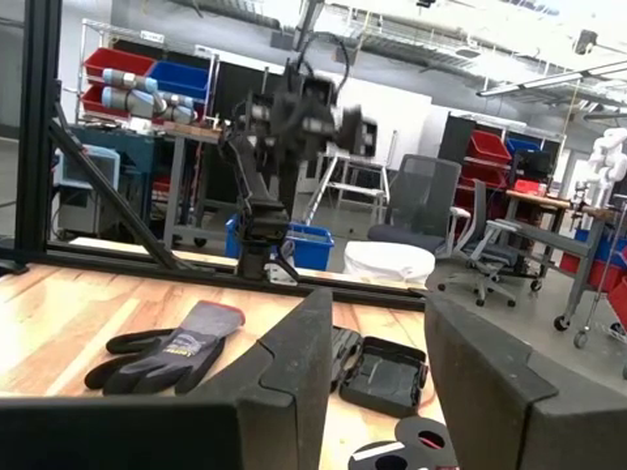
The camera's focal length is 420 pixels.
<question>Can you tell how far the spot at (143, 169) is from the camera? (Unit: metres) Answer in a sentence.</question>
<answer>In this image, the depth of the spot at (143, 169) is roughly 2.429m.</answer>
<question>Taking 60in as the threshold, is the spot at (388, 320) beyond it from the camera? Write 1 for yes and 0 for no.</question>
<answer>0</answer>
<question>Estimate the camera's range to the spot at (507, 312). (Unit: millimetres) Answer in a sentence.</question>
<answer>In camera coordinates, the spot at (507, 312) has a depth of 3331mm.</answer>
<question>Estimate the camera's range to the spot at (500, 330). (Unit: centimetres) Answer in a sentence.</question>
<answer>The camera sees the spot at (500, 330) at a depth of 8.0cm.</answer>
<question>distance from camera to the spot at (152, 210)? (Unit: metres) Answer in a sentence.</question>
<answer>In camera coordinates, the spot at (152, 210) has a depth of 2.720m.</answer>
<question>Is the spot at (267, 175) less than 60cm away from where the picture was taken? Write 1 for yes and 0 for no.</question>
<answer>0</answer>
